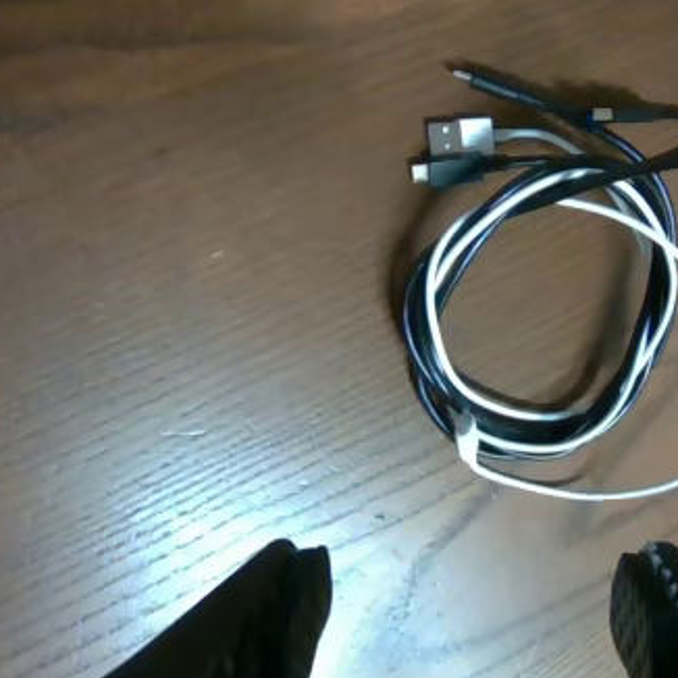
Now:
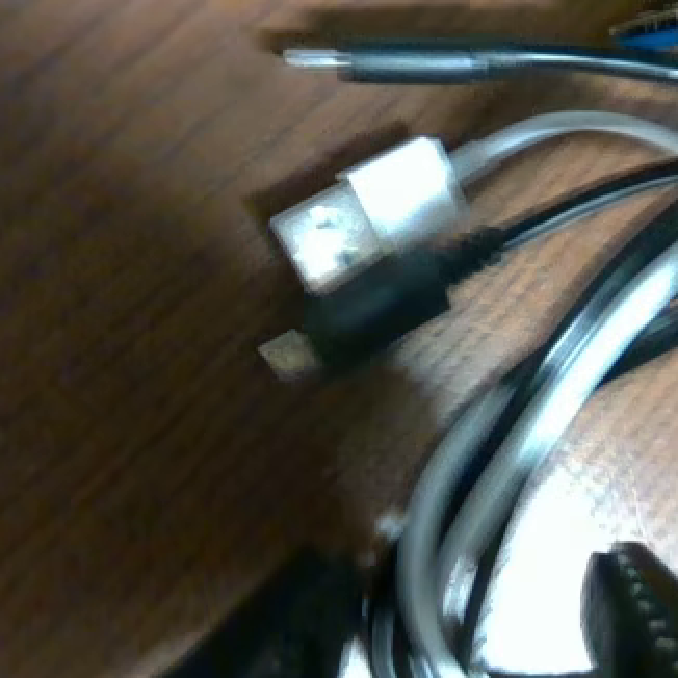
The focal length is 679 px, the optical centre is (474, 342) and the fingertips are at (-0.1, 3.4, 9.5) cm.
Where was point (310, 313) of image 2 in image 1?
[430, 160]
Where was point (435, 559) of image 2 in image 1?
[449, 256]
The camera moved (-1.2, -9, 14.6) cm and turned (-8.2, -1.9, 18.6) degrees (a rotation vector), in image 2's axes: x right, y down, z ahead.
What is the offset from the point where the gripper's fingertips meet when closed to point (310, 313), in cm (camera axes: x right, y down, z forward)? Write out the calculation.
Same point in image 1: (430, 160)
Lens distortion: small
Corrected for the turn = (430, 160) rotated by (8.2, 1.9, -18.6) degrees = (376, 75)
Disparity in y = 75 − 313 = -238 px
Pixels from centre = 75 − 342 = -267 px
Depth = (focal length × move down − pixels from centre × move ahead) / disparity = (679 × (-9) − (-267) × 14.6) / (-238) = (-6111 − (-3898.2)) / (-238) = -2212.8 / (-238) = 9.3 cm
Right of the camera = (x − centre x) × depth / focal length = (310 − 474) × 9.3 / 679 = -2.2 cm
Down from the camera = (y − centre y) × depth / focal length = (313 − 342) × 9.3 / 679 = -0.4 cm
From the fingertips = (right, down, depth) − fingertips = (-2.2, -0.4, 9.3) − (-0.1, 3.4, 9.5) = (-2.1, -3.8, -0.2) cm
Between the fingers? no
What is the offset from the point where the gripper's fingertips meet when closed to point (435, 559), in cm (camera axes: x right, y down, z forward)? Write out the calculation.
Same point in image 1: (449, 256)
Lens distortion: small
Corrected for the turn = (449, 256) rotated by (8.2, 1.9, -18.6) degrees = (428, 166)
Disparity in y = 166 − 559 = -393 px
Pixels from centre = 166 − 342 = -176 px
Depth = (focal length × move down − pixels from centre × move ahead) / disparity = (679 × (-9) − (-176) × 14.6) / (-393) = (-6111 − (-2569.6)) / (-393) = -3541.4 / (-393) = 9.0 cm
Right of the camera = (x − centre x) × depth / focal length = (435 − 474) × 9.0 / 679 = -0.5 cm
Down from the camera = (y − centre y) × depth / focal length = (559 − 342) × 9.0 / 679 = 2.9 cm
From the fingertips = (right, down, depth) − fingertips = (-0.5, 2.9, 9.0) − (-0.1, 3.4, 9.5) = (-0.4, -0.5, -0.5) cm
Between the fingers? yes
